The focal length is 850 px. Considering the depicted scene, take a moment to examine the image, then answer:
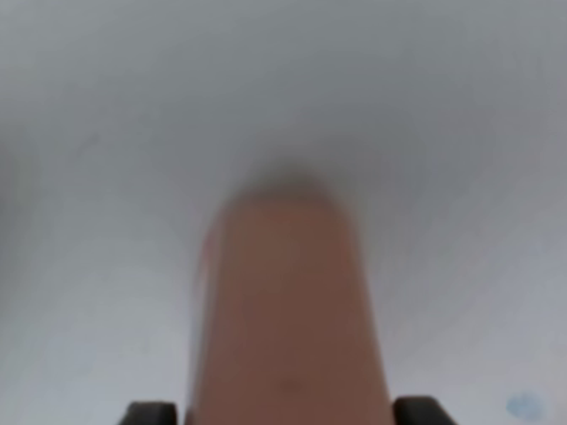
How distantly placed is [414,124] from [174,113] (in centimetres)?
4.4

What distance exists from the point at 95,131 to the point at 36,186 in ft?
0.05

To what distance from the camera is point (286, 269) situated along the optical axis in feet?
0.44

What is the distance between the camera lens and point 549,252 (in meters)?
0.17

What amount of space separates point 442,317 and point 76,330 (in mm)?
73

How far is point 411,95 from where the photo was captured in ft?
0.52

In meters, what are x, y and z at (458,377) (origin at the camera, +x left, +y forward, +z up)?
(-0.036, 0.178, -0.034)

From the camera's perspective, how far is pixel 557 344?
0.581 ft

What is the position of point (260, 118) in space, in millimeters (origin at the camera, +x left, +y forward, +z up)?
(4, 156, 17)

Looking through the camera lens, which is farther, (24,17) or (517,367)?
(517,367)

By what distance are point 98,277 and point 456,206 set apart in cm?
7.0

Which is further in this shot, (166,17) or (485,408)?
(485,408)

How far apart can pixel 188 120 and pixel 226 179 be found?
0.044ft

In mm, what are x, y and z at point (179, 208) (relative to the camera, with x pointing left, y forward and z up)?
(20, 160, 1)

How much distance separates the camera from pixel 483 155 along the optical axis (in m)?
0.16

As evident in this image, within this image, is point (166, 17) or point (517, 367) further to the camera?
point (517, 367)

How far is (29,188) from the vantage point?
0.16 metres

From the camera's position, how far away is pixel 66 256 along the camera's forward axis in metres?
0.16

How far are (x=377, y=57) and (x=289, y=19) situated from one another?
0.057 feet

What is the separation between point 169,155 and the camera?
157mm

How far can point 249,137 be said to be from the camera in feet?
0.52
